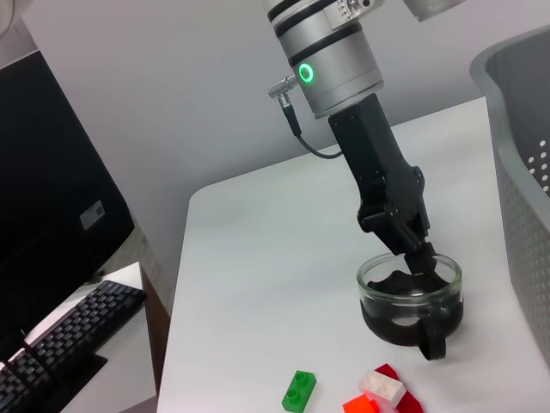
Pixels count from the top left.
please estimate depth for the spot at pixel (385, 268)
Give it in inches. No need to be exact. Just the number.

16

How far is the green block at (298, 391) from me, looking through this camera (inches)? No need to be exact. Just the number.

16

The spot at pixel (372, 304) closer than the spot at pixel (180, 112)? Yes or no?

Yes

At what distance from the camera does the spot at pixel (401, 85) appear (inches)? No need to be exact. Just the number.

30

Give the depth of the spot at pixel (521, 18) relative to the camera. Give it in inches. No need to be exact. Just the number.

28

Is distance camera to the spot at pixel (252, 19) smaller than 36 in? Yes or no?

Yes

